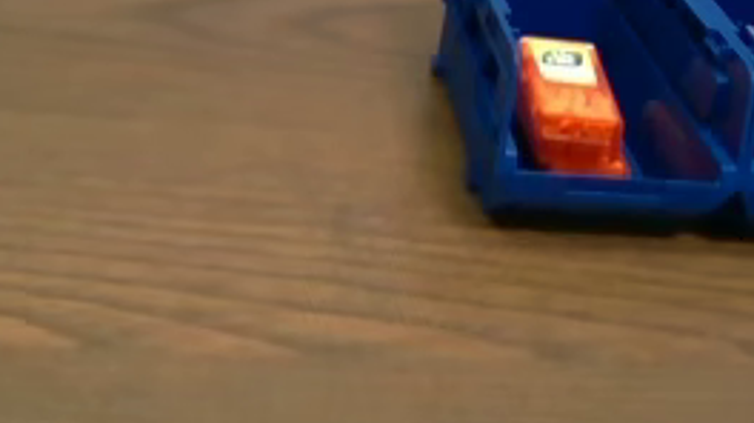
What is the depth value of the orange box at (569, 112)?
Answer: 39.2 centimeters
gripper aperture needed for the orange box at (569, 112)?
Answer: 4.1 centimeters
